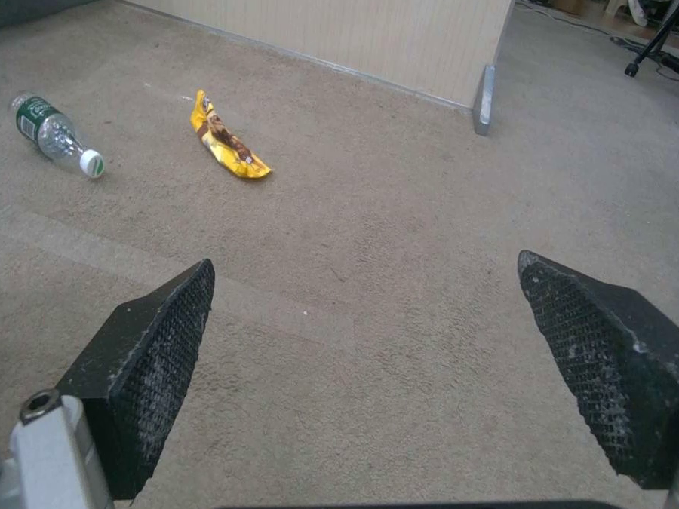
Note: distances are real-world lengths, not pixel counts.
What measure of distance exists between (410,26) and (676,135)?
4.003ft

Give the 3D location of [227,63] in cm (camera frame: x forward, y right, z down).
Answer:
(103.0, -31.6, -40.4)

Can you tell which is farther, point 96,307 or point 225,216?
point 225,216

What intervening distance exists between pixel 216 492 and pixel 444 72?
107.1 cm

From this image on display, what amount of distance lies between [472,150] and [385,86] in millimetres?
322

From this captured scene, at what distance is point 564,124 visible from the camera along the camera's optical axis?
1289 mm

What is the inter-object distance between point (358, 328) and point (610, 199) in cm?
85.9

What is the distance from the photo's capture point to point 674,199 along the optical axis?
3.518 ft

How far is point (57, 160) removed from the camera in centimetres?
60.6

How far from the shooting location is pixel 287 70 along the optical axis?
3.568ft

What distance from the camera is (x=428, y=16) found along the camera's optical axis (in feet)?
3.474

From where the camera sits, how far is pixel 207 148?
2.412ft

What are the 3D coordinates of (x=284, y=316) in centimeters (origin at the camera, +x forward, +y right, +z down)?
(50.5, -7.6, 6.4)

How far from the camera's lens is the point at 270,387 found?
0.432 m

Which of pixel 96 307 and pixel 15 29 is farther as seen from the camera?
pixel 15 29

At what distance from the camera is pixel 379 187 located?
0.773m
